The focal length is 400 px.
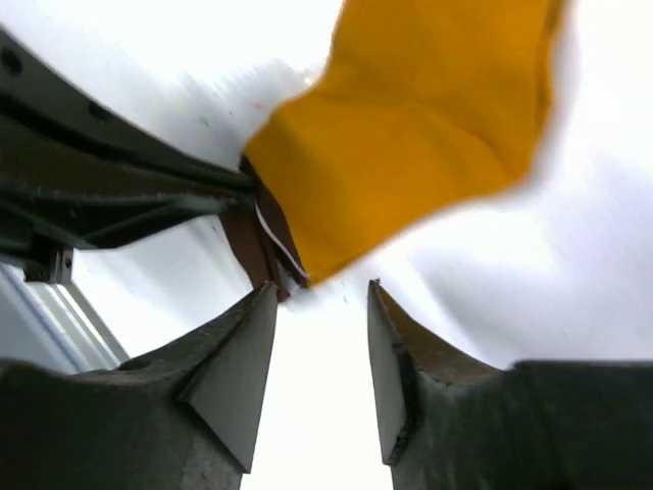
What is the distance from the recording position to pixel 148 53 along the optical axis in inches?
8.92

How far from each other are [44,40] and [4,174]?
203 millimetres

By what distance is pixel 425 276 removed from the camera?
195 mm

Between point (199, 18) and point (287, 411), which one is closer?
point (199, 18)

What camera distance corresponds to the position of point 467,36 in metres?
0.15

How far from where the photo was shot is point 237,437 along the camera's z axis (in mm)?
94

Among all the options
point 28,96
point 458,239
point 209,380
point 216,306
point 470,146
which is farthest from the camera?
point 216,306

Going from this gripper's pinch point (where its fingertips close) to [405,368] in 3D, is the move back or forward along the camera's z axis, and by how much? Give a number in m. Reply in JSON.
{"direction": "back", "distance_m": 0.074}

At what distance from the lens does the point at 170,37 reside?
0.22m

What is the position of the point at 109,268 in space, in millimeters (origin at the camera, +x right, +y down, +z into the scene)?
(-176, 20, 311)

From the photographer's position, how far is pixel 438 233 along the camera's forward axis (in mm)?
185

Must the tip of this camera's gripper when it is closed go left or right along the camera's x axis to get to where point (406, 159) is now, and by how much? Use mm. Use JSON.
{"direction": "right", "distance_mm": 36}

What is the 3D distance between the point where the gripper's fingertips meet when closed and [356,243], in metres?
0.06

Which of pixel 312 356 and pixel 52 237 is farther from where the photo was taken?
pixel 312 356

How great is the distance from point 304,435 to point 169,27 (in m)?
0.27

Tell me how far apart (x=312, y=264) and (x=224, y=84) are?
0.11 metres

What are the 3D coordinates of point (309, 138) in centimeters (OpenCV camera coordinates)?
(-1.2, -4.9, 18.8)

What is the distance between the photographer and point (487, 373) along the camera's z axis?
0.07 meters

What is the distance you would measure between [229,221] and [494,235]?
0.448ft

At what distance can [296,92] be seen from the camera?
0.19 metres

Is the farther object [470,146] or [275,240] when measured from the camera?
[275,240]

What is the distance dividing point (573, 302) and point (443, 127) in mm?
92

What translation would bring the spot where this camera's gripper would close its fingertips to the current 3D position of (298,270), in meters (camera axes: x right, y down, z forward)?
(-0.014, -0.004, 0.064)

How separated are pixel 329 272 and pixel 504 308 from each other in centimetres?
8.6

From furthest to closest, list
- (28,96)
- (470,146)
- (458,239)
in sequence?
(458,239)
(470,146)
(28,96)

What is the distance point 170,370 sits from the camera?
0.235ft

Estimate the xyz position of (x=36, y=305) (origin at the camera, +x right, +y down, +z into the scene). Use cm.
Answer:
(-28.6, 6.0, 37.9)
